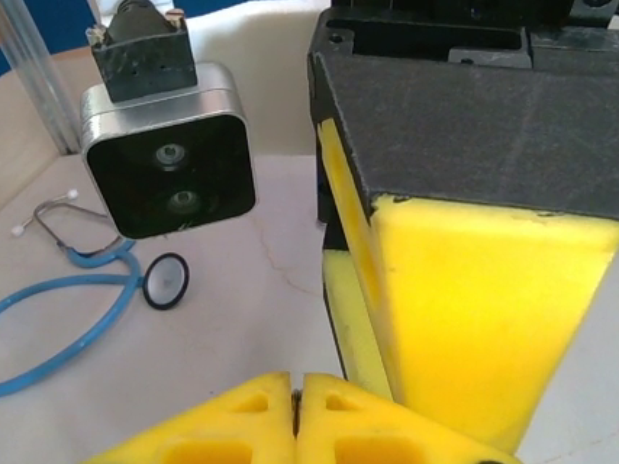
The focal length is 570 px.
[INFO] the surface at x=470, y=128 camera range: 8.9 centimeters.
[INFO] nearer of the surface at x=39, y=422 and the surface at x=428, y=86: The surface at x=428, y=86.
[INFO] the surface at x=573, y=213 vs the surface at x=373, y=16 nearer: The surface at x=573, y=213.
